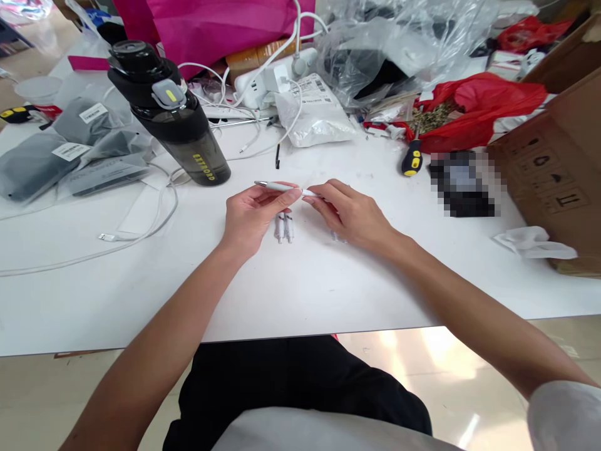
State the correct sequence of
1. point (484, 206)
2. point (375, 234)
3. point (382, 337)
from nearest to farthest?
1. point (375, 234)
2. point (484, 206)
3. point (382, 337)

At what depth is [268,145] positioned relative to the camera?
0.430 metres

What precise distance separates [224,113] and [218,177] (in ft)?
0.761

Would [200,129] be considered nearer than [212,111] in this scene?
Yes

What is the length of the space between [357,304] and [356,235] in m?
0.138

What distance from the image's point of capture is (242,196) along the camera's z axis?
0.266 meters

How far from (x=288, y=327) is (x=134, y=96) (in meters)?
0.423

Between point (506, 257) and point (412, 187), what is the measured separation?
0.749ft

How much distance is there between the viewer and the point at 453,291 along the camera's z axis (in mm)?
263

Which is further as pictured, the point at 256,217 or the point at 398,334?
the point at 398,334

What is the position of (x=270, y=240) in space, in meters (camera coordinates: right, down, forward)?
(-0.052, 0.035, 0.330)

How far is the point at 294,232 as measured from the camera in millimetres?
338

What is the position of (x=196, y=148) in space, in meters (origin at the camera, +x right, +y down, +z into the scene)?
(-0.158, -0.154, 0.288)

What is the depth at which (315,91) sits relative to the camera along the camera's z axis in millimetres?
430

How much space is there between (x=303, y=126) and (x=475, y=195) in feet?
1.206

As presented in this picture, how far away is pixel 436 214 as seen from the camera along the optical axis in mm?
416

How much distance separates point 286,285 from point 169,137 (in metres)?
0.325

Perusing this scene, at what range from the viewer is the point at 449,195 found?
41.8 centimetres

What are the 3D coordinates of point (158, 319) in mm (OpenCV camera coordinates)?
(-169, 147, 218)

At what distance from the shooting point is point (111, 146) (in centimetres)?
34.3

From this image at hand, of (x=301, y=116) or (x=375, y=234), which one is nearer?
(x=375, y=234)

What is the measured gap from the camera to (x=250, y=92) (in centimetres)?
44.7

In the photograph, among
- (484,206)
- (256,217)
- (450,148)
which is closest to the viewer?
(256,217)
